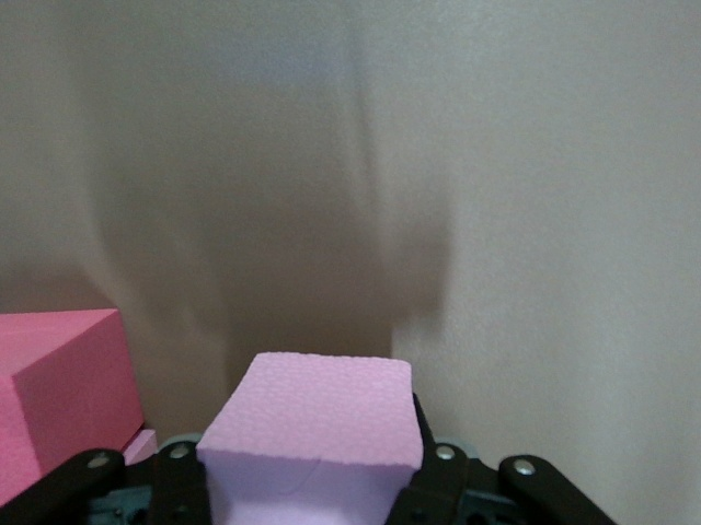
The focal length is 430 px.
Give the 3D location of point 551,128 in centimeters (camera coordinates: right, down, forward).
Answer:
(7.4, -5.2, 15.8)

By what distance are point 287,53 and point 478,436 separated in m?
0.181

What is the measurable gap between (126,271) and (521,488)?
169mm

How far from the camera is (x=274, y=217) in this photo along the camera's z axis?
0.173 meters

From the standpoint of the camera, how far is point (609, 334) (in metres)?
0.176

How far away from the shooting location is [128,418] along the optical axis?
0.188 metres

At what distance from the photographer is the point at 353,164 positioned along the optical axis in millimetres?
166

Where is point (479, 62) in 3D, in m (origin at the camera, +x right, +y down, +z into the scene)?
(0.046, -0.075, 0.154)

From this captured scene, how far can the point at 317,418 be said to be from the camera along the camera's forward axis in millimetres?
117

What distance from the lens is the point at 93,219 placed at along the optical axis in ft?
0.583

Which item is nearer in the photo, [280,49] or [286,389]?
[286,389]

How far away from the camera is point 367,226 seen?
6.75 inches

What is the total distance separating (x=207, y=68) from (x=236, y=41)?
1.5 cm

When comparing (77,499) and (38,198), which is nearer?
(77,499)

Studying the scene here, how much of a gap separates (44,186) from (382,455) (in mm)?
173

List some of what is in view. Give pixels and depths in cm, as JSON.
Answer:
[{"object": "pink block", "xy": [311, 411], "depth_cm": 12.0}]

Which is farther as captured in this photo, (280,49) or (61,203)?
(61,203)

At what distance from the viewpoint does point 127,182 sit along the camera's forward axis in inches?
6.80
